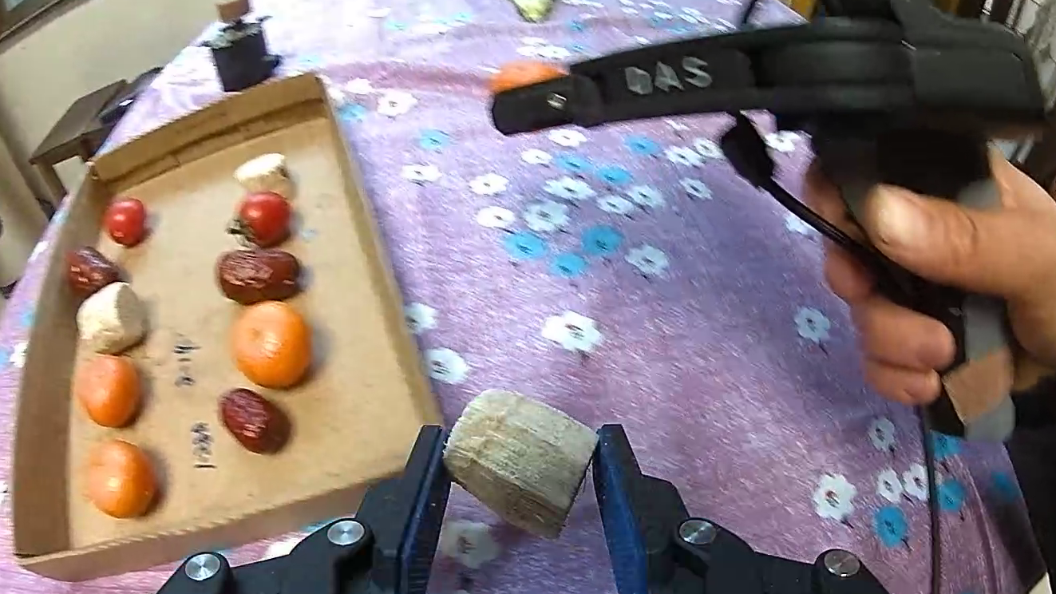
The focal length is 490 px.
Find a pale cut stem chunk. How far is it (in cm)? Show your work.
Pixel: (519, 472)
Edge pixels: (452, 430), (580, 488)
Size in the image = √((580 − 452)² + (488 − 430)²) = 141 px
True size ≈ 3.1 cm
Distance from the camera = focal length × true size ÷ size in the image = 490 × 3.1 ÷ 141 = 10.8 cm
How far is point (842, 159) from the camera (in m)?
0.11
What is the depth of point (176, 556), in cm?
13.9
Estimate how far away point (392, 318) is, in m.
0.22
